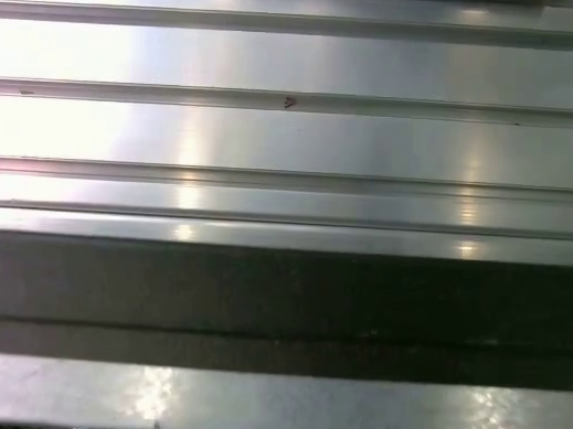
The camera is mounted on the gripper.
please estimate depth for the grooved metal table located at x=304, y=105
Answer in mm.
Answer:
223 mm
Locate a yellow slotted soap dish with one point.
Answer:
not visible
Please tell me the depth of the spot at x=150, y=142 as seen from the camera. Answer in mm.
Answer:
223 mm
